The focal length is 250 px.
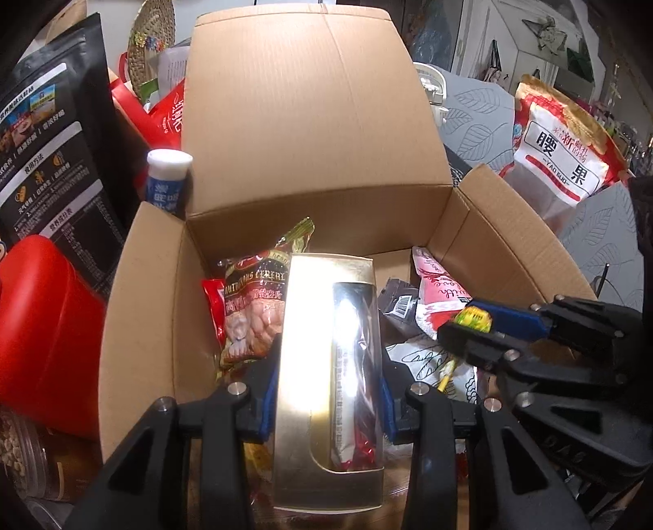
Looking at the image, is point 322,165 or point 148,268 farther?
point 322,165

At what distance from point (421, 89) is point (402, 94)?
0.03 metres

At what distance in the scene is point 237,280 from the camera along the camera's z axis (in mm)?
151

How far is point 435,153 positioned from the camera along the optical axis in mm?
196

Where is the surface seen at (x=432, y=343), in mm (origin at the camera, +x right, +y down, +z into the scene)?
(70, 44, 149)

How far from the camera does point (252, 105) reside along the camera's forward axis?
15.6 cm

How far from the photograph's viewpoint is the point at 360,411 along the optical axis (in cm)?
7.6

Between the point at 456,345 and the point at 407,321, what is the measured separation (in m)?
0.05

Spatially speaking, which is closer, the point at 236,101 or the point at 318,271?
the point at 318,271

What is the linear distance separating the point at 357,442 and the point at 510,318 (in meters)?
0.11

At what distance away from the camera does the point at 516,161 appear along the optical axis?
0.680 feet

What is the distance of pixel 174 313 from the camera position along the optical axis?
0.12m

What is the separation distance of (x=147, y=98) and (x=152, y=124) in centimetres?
26.3

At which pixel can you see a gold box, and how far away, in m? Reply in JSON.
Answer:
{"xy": [327, 367], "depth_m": 0.081}

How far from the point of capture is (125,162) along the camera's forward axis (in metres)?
0.12

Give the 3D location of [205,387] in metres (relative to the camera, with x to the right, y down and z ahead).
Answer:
(-0.070, 0.066, 0.125)

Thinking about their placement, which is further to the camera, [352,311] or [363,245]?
[363,245]

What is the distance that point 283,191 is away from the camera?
0.558ft
